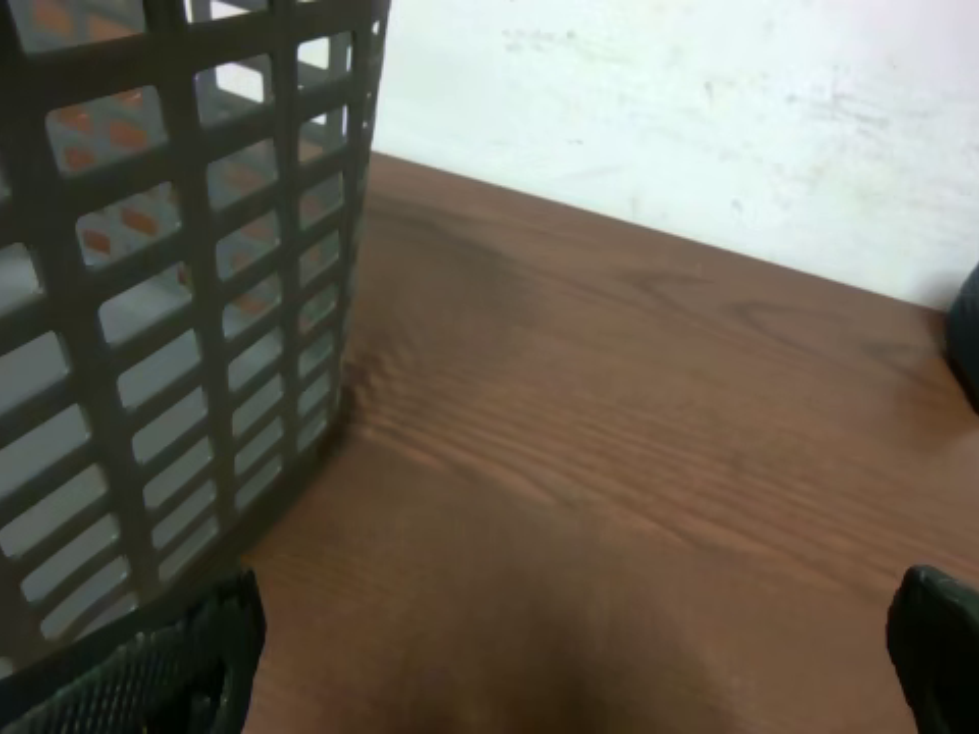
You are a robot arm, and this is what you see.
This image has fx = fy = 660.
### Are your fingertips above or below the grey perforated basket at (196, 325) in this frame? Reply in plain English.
In the frame, the fingertips are below the grey perforated basket at (196, 325).

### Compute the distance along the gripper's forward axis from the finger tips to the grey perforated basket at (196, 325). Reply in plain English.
Looking down the gripper's axis, the fingertips are behind the grey perforated basket by 10.5 centimeters.

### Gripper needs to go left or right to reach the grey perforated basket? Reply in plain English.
Measured against the claw, the grey perforated basket lies left.

